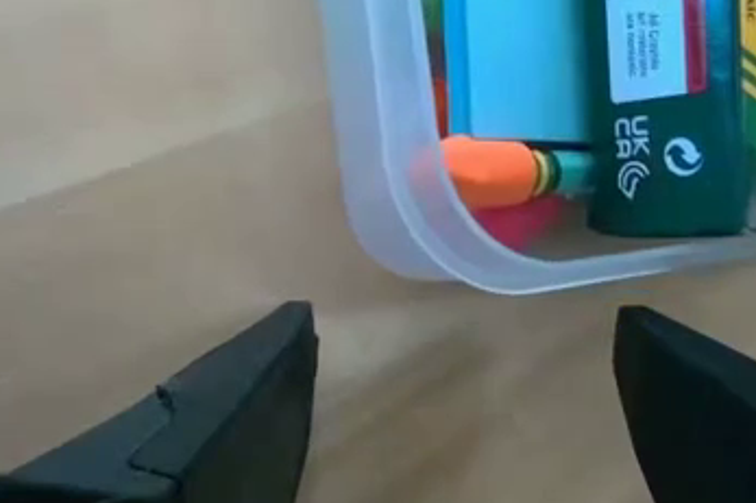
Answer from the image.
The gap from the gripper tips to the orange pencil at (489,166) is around 28 mm.
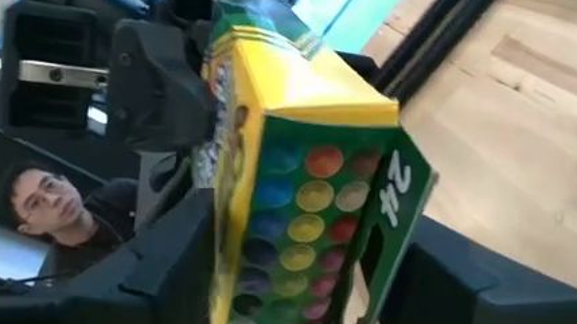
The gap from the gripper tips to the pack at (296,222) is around 21 mm.
